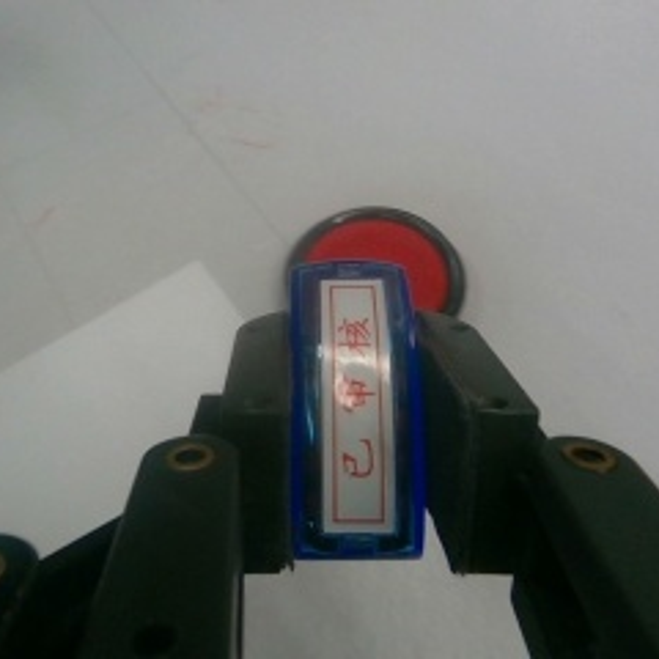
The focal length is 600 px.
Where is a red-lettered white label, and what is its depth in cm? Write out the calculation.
Position in the image: (352, 319)
Endpoints: (358, 281), (358, 531)
Size in pixels = 531 - 281 = 250 px
Actual size ≈ 4.0 cm
Distance from the camera = focal length · actual size / size in pixels = 600 · 4.0 / 250 = 9.6 cm
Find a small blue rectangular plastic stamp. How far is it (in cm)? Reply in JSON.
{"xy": [358, 446], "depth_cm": 9.0}
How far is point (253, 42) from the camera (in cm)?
32.1
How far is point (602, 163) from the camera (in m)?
0.27
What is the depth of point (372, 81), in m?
0.30
